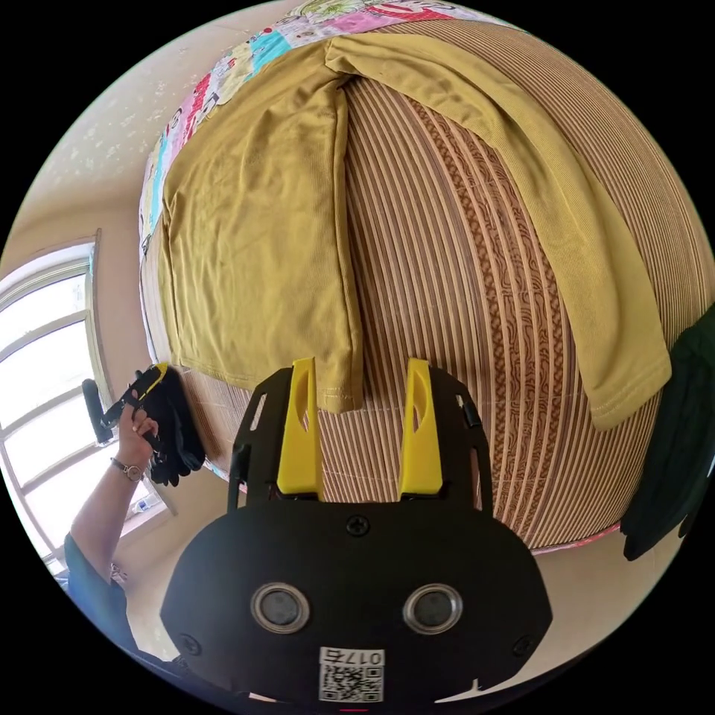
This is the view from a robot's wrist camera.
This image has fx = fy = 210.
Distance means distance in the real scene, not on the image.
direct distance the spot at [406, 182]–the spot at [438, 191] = 25 millimeters
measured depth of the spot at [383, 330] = 156 millimeters
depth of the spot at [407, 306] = 145 millimeters
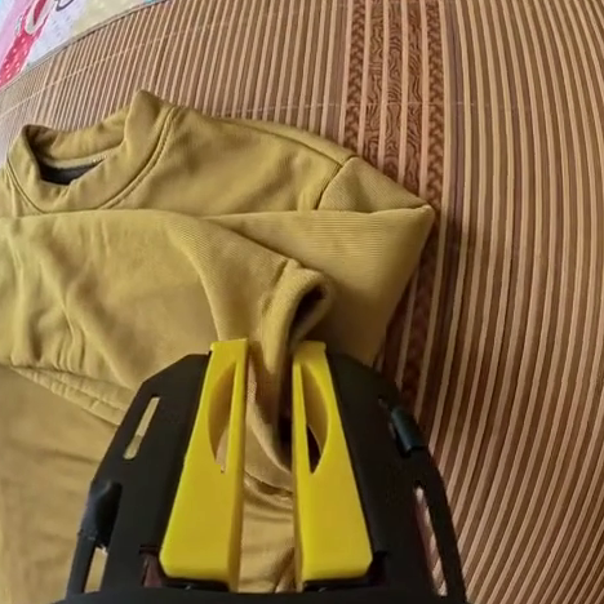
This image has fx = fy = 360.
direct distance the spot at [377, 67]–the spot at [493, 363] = 182 millimeters
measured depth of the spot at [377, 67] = 200 millimeters
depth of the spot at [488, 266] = 174 millimeters
